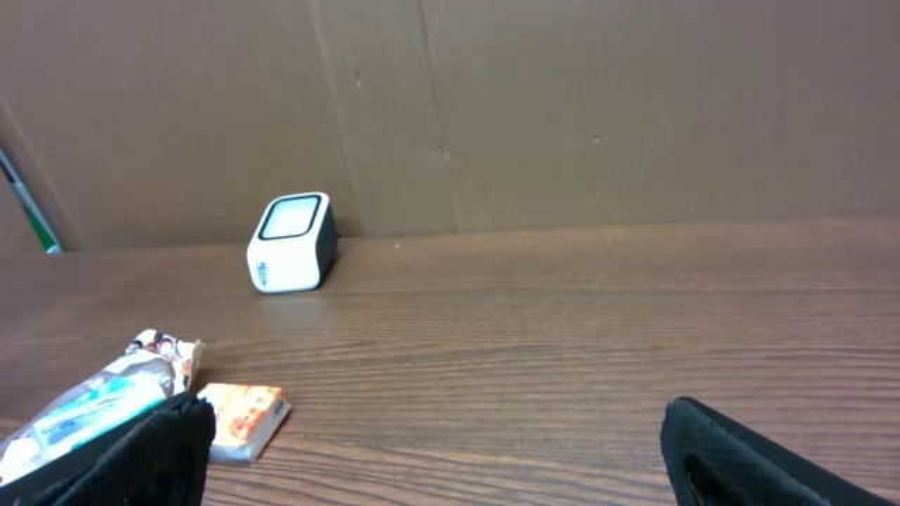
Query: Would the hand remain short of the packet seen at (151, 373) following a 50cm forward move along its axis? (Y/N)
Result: N.
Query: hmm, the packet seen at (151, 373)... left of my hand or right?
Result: Left.
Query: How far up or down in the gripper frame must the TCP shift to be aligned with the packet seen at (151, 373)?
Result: 17.8cm down.
